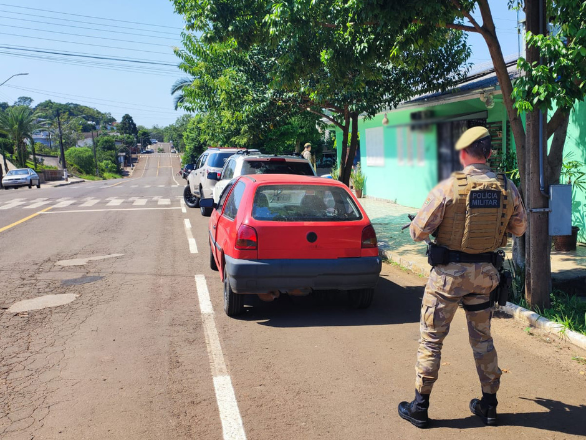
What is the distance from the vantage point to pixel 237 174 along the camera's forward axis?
10.8m

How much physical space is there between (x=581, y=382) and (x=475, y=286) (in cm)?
156

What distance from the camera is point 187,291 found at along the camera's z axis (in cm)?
705

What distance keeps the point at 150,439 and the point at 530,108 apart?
443 cm

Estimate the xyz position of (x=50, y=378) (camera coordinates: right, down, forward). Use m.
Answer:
(-2.00, 1.31, 4.35)

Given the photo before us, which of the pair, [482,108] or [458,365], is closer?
[458,365]

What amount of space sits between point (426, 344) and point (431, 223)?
32.4 inches

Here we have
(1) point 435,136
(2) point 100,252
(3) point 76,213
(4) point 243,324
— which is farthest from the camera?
(3) point 76,213

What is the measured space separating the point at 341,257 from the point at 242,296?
1193 millimetres

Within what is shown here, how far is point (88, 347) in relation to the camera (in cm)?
505

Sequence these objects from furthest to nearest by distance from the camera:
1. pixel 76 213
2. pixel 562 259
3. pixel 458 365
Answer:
pixel 76 213
pixel 562 259
pixel 458 365

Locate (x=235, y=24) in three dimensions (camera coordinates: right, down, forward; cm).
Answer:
(-93, -315, 849)

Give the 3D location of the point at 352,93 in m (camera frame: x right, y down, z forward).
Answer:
(1.25, -2.65, 11.00)

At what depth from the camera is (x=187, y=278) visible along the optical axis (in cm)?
778

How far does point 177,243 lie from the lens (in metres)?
10.7

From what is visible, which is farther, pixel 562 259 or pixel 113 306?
pixel 562 259

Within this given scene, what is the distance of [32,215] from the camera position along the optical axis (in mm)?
15552

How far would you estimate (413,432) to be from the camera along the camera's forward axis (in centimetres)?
348

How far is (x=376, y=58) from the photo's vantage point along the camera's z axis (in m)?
7.83

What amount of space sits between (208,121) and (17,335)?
20.2 metres

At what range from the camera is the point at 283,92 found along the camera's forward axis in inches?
480

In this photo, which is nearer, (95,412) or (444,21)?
(95,412)

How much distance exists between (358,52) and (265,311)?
4026 mm
